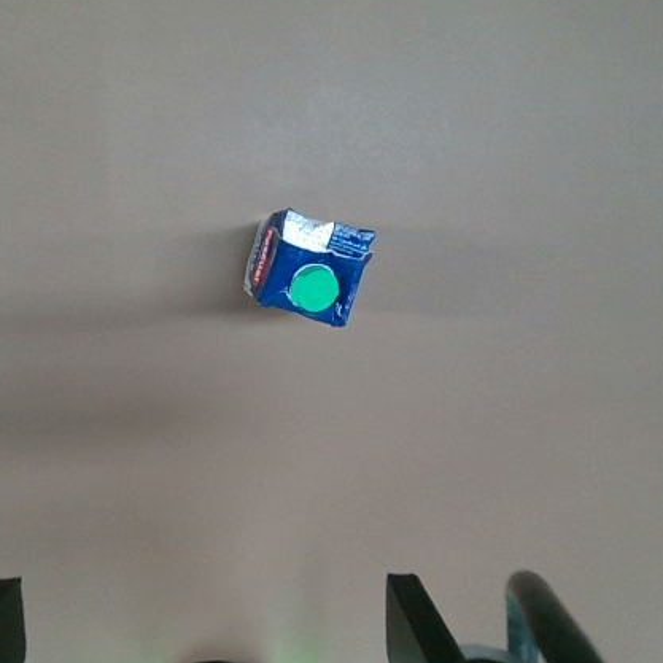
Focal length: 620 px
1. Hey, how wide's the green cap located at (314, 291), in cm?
Something like 3.4 centimeters.
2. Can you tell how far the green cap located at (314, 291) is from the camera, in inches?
About 16.7 inches from the camera.
